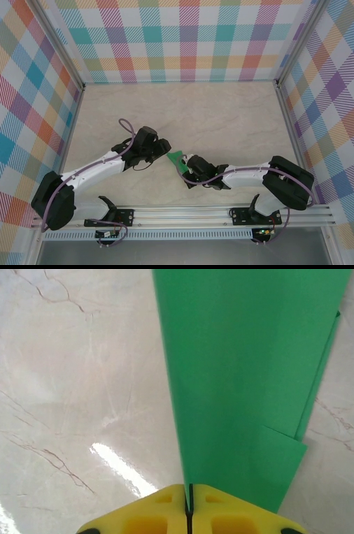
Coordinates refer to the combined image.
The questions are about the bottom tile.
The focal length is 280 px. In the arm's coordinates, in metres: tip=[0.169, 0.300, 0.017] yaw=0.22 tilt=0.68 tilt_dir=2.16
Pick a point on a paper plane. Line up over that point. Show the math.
Paper plane: pixel (245, 367)
Going straight down, the gripper lands at: (196, 494)
Gap right in the picture ~ 0.021 m
Gap up in the picture ~ 0.047 m
Picture right, in the arm's axes = (cos(yaw), sin(yaw)) = (cos(0.22), sin(0.22)) = (0.976, 0.218)
Picture up, in the arm's axes = (-sin(yaw), cos(yaw)) = (-0.218, 0.976)
Move = gap right * picture right + gap up * picture up = 0.021 * (0.976, 0.218) + 0.047 * (-0.218, 0.976) = (0.010, 0.050) m
Target = tip + move = (0.169, 0.300) + (0.010, 0.050) = (0.179, 0.350) m
Distance to move = sqrt(0.010**2 + 0.050**2) = 0.051 m
Lined up before moving (within 0.02 m)? 0.051 >= 0.02, so no
